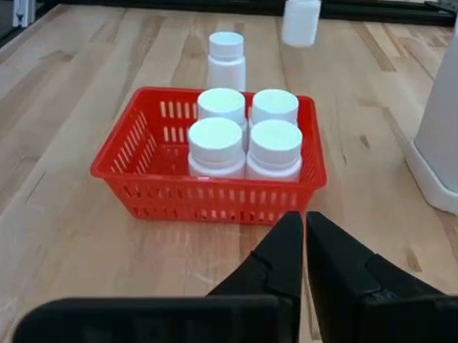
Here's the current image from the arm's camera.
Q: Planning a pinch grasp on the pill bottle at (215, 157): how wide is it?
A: 1.3 in
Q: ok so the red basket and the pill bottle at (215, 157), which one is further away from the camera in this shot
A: the red basket
